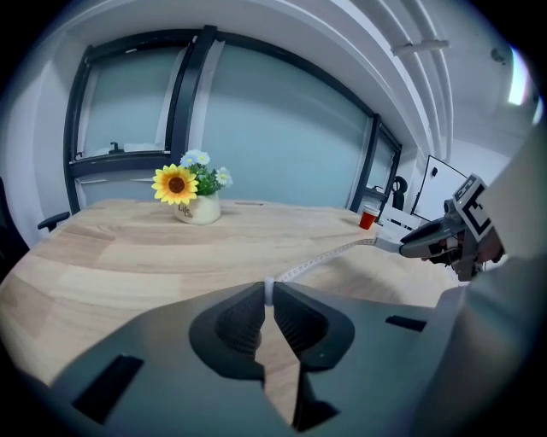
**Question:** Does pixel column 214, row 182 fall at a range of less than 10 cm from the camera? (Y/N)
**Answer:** N

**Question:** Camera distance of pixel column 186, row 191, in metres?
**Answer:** Looks like 0.246 m.

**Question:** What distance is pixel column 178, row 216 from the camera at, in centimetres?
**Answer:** It's 29.5 cm away.

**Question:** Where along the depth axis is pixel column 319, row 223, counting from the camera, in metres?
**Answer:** Approximately 0.467 m.

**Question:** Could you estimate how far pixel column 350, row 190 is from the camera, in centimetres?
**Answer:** Somewhere near 129.6 cm.

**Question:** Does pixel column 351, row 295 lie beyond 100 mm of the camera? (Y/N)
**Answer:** Y

